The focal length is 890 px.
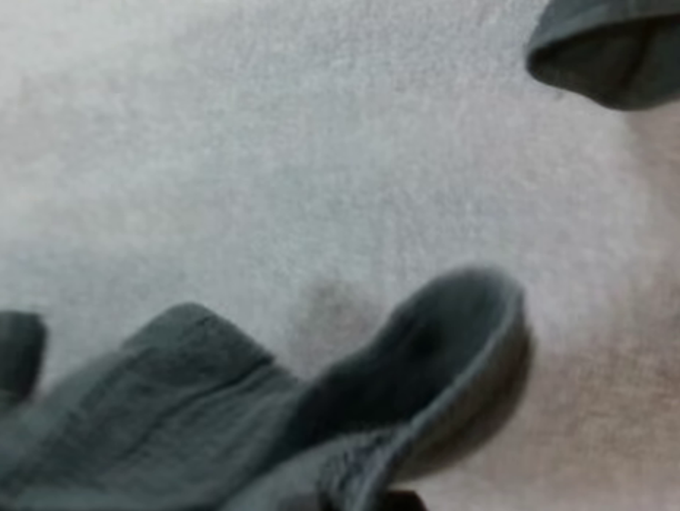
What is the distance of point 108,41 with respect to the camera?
0.573 m

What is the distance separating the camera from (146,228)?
20.48 inches

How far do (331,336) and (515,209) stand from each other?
108 millimetres

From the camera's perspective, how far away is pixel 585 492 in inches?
13.88

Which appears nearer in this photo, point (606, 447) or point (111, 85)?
point (606, 447)

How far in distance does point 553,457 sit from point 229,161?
0.782ft

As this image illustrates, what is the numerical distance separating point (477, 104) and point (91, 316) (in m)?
0.267

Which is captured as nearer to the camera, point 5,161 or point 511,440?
point 511,440

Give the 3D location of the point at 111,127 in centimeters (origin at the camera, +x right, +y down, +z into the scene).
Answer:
(-14.3, -8.0, 55.6)

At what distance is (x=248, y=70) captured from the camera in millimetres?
498

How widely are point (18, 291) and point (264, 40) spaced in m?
0.236

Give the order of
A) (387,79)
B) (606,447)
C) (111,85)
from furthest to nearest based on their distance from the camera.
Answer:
1. (111,85)
2. (387,79)
3. (606,447)

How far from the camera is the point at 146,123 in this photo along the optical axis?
1.764 ft

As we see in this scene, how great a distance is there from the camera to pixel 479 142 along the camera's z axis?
40.8cm

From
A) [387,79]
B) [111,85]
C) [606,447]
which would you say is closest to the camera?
[606,447]

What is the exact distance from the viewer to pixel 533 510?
363 millimetres

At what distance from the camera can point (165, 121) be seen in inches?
20.81

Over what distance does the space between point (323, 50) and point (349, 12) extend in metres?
0.023

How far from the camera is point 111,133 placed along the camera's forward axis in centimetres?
55.5

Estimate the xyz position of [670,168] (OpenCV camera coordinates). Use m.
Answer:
(0.130, -0.034, 0.359)

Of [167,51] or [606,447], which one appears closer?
[606,447]

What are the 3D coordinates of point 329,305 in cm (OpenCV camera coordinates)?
(-0.5, 2.5, 43.7)
